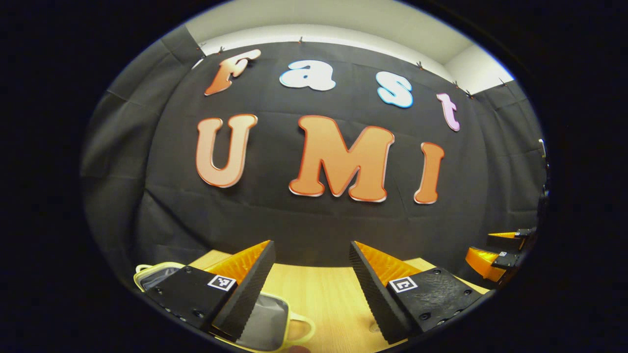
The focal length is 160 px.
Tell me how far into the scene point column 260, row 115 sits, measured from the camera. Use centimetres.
The image puts point column 260, row 115 at a depth of 53.8 cm.
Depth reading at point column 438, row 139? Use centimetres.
Judging by eye, point column 438, row 139 is 58.0 cm from the camera.
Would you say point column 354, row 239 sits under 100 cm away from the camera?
Yes.
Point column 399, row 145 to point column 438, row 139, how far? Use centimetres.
The distance of point column 399, row 145 from point column 438, row 139 is about 28.0 cm.
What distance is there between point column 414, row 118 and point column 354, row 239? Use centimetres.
The distance from point column 414, row 118 to point column 354, row 239 is 67.6 cm.
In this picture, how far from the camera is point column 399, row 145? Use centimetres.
Along the camera's viewing axis, point column 399, row 145 is 57.1 cm out.
